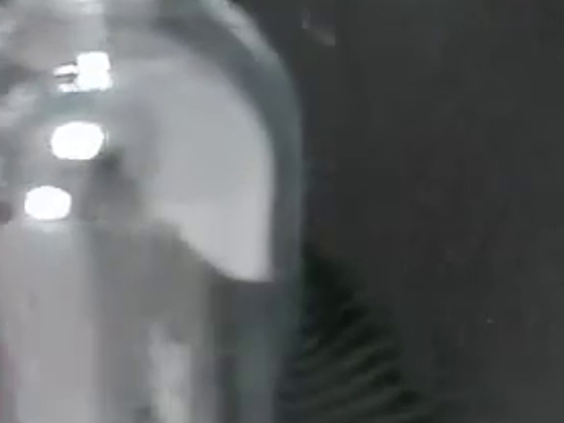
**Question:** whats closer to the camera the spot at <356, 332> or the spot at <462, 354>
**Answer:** the spot at <356, 332>

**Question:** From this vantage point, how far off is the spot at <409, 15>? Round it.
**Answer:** ~12 centimeters

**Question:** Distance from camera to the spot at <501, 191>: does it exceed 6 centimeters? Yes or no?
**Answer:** yes

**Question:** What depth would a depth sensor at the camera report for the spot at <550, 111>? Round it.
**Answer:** ~13 centimeters

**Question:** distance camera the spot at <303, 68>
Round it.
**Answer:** ~12 centimeters

